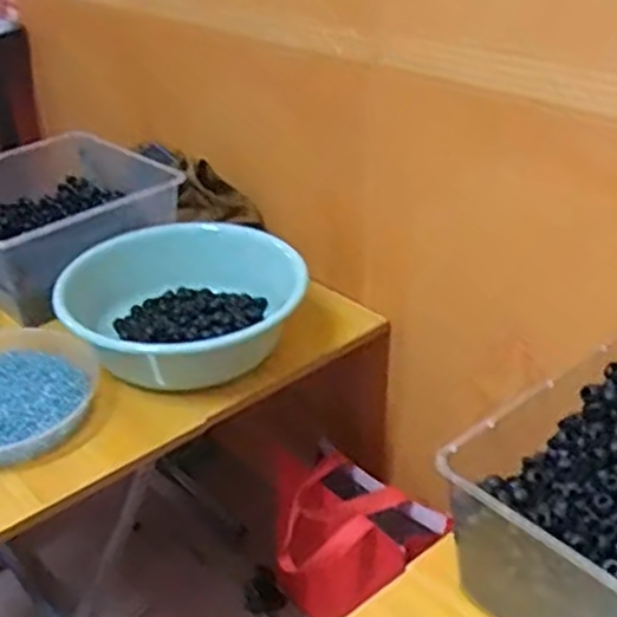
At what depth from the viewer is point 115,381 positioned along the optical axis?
914 mm

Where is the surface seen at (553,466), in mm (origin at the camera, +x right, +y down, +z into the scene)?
(204, 133, 693)

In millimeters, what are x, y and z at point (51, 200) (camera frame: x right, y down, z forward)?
(-408, -172, 1239)

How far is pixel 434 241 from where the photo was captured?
3.239ft

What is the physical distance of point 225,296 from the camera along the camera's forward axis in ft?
3.446

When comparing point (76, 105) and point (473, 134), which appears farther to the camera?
point (76, 105)

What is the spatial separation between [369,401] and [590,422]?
422 mm

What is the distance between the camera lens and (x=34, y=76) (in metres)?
1.517

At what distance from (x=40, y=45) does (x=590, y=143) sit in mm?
1082

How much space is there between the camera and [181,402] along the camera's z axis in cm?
90.2

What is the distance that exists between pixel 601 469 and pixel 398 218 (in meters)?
0.420

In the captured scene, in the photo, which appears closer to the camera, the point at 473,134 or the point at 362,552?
the point at 473,134

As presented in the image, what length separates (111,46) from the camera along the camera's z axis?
1.385 m

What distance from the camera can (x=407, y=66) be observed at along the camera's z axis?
2.918 ft

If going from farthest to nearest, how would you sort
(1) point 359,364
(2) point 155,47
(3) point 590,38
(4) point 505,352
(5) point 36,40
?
1. (5) point 36,40
2. (2) point 155,47
3. (1) point 359,364
4. (4) point 505,352
5. (3) point 590,38

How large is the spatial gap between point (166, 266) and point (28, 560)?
60.1 cm

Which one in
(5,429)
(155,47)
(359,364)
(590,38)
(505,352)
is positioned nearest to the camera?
(590,38)

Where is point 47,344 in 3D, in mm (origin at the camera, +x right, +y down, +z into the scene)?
(-332, 46, 987)

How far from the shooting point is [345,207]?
1059mm

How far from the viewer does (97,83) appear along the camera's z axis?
1.465m

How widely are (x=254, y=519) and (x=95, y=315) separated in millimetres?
388

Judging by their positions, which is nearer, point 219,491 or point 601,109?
point 601,109

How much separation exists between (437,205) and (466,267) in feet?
0.265
